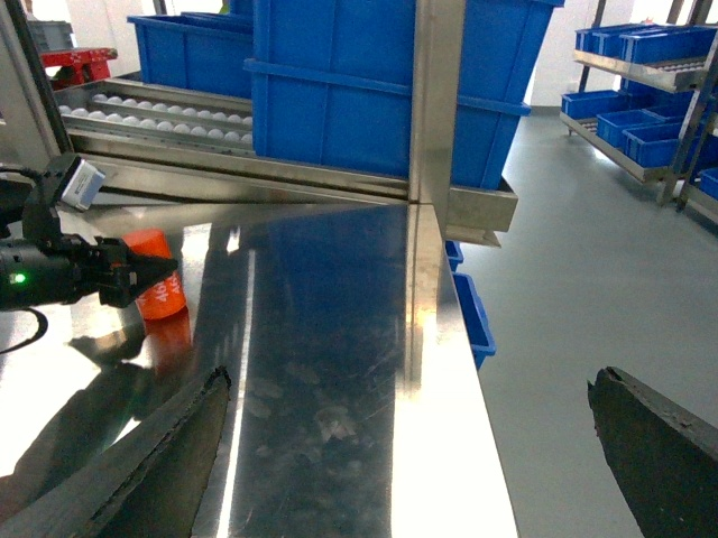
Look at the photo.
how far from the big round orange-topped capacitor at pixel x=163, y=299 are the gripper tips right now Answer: I'd put it at 16 inches.
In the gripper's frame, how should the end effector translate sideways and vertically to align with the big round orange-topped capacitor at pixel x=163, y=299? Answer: The gripper should go 9 inches left and 7 inches down.
